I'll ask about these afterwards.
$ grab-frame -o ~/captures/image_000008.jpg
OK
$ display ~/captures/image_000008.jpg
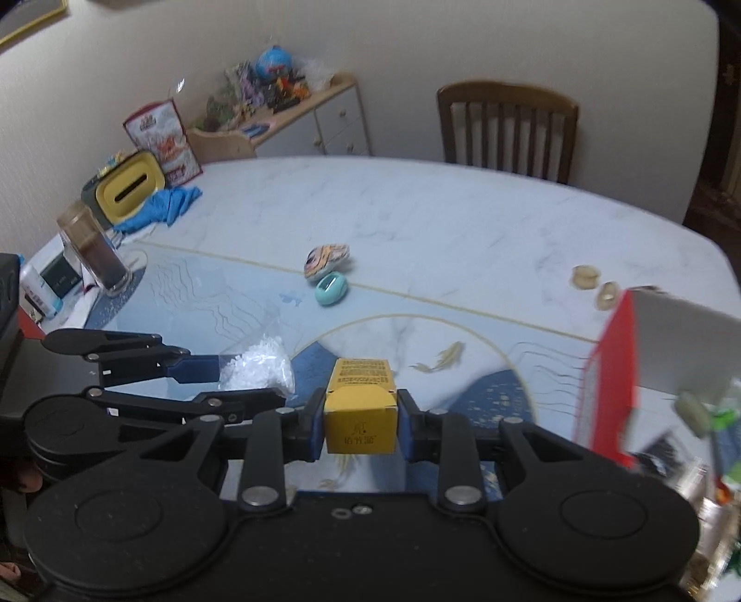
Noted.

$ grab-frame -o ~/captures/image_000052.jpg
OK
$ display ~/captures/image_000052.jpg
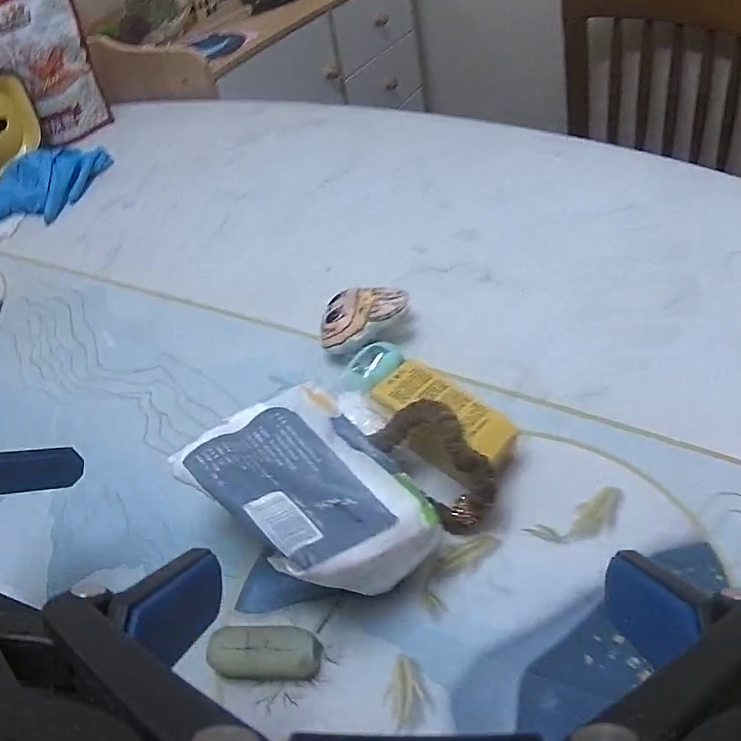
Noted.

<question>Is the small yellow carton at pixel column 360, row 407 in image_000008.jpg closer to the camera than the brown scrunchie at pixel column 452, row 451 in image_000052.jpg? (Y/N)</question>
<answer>Y.</answer>
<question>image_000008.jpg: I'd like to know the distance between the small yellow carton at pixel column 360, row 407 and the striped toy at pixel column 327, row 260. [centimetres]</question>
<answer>28.6cm.</answer>
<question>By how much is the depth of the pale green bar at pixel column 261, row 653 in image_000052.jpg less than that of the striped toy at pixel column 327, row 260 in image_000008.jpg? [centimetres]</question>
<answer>11.6cm.</answer>
